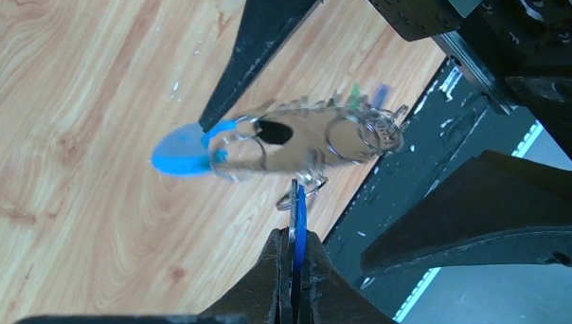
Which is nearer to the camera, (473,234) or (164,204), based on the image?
(473,234)

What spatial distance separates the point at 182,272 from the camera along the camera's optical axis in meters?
0.441

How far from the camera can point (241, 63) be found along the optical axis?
13.2 centimetres

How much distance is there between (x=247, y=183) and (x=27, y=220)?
0.751 ft

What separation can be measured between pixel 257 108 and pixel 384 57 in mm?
137

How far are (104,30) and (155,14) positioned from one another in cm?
5.0

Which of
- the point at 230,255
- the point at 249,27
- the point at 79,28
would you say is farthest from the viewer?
the point at 230,255

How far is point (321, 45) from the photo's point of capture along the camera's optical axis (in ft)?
1.338

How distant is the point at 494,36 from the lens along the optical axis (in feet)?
0.454

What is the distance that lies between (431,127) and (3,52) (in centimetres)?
42.2

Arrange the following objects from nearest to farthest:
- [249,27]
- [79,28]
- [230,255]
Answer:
[249,27] → [79,28] → [230,255]

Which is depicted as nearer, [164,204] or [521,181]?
[521,181]

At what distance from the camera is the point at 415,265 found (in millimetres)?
158

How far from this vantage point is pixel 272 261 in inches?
4.16

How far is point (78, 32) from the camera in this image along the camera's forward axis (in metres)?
0.395

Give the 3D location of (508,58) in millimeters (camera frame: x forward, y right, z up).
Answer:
(140, 77, 36)

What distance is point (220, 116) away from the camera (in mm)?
154

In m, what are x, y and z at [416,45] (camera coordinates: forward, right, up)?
(0.412, 0.130, 0.115)

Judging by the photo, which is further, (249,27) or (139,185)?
(139,185)

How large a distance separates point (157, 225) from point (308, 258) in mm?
354

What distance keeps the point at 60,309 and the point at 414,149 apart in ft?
1.377

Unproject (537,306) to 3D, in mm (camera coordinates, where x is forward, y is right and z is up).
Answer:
(466, 301, -173)

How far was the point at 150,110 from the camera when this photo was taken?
0.411m
